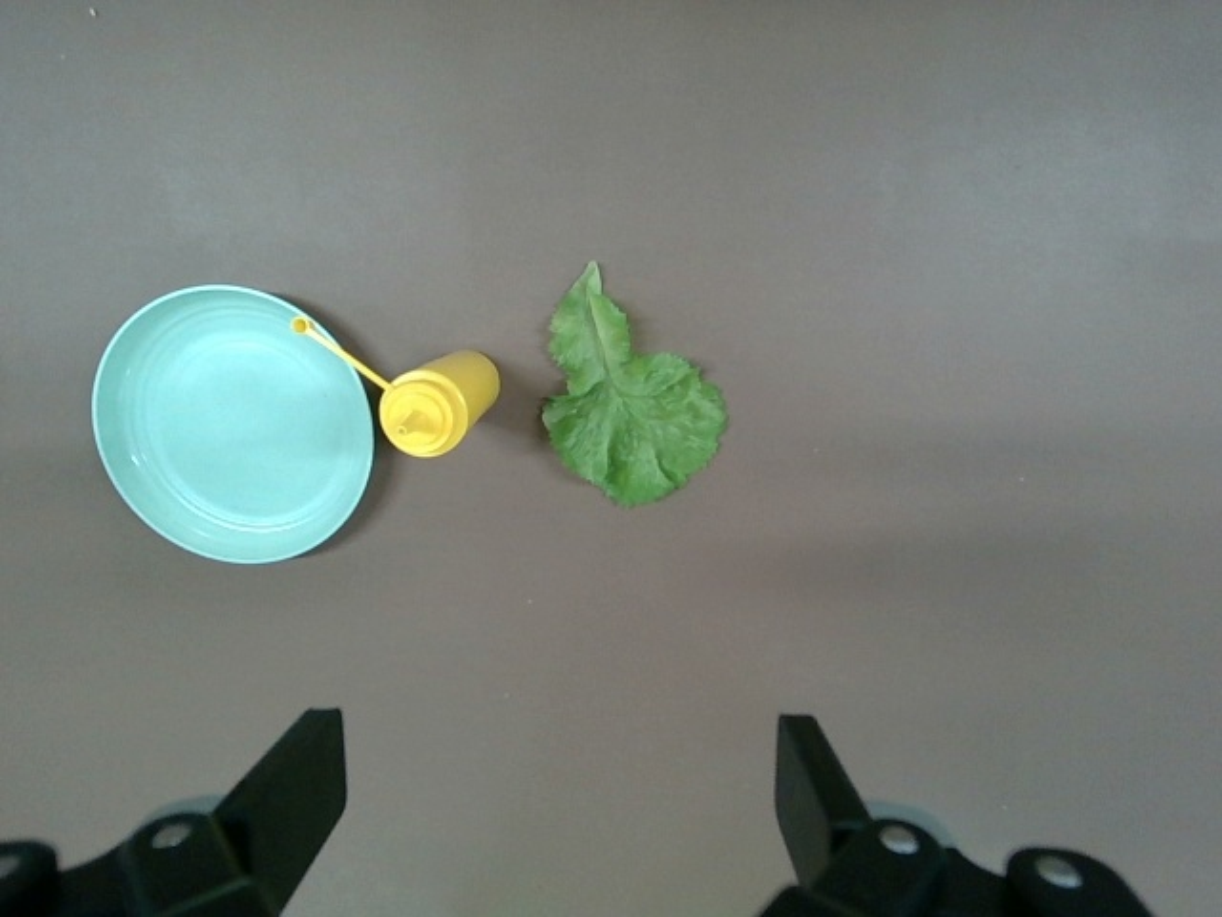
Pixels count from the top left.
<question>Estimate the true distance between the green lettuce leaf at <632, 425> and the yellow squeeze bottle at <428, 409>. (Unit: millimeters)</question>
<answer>180</answer>
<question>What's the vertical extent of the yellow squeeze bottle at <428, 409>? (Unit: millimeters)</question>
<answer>154</answer>
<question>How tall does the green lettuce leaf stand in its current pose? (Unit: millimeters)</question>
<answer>21</answer>
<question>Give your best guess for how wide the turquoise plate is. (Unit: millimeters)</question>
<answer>200</answer>
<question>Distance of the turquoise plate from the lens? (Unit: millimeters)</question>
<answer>536</answer>
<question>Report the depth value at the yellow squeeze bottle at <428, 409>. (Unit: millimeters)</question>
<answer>384</answer>
